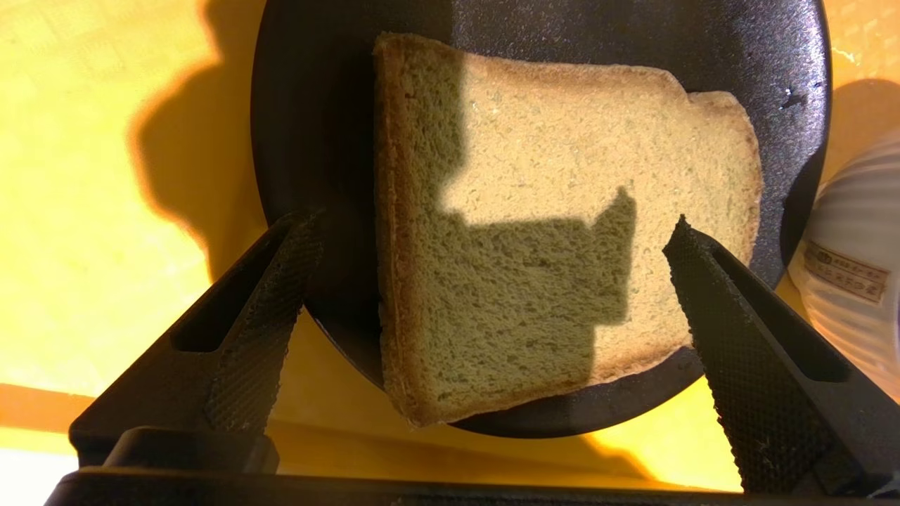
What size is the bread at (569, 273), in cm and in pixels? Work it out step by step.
Physical size ≈ 10.4 cm
Edges: (567, 64), (571, 390)
Size in the image = √((571 − 567)² + (390 − 64)²) = 326 px
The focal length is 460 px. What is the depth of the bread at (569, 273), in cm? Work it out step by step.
Depth = focal length × physical size ÷ size in the image = 460 × 10.4 ÷ 326 = 14.7 cm
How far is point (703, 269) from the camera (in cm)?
10.3
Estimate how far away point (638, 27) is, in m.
0.145
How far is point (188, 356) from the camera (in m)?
0.074
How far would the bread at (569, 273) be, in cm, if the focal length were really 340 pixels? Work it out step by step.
Depth = focal length × physical size ÷ size in the image = 340 × 10.4 ÷ 326 = 10.8 cm
